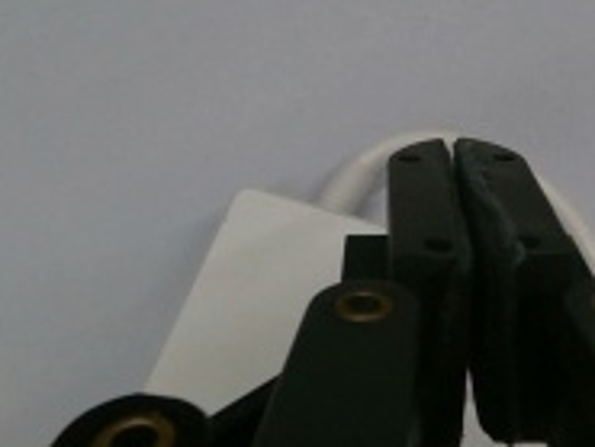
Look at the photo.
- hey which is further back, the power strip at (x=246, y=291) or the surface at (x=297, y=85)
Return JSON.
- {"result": "surface at (x=297, y=85)"}
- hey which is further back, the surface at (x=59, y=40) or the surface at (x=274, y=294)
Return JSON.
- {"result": "surface at (x=59, y=40)"}
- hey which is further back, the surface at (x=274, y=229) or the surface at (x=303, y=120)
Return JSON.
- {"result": "surface at (x=303, y=120)"}
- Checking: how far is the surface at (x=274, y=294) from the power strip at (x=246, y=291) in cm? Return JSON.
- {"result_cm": 0.7}
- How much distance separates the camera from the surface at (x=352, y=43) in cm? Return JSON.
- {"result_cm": 21.6}
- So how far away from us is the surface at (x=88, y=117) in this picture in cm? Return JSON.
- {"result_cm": 21.6}
